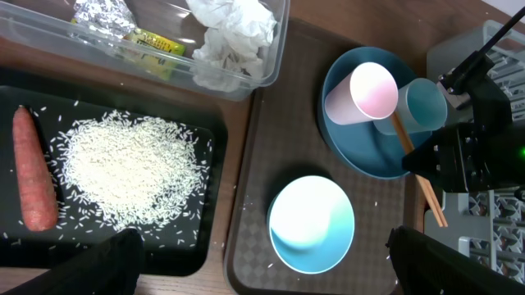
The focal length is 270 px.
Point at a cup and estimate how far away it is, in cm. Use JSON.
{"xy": [362, 99], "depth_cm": 36.4}
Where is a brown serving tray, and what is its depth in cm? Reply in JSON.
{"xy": [289, 154], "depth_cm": 38.6}
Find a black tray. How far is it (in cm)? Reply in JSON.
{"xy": [29, 90], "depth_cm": 29.6}
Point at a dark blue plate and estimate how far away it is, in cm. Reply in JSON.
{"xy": [371, 152], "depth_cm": 42.9}
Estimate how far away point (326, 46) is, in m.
0.439
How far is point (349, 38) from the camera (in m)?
0.458
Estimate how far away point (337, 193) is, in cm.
35.5
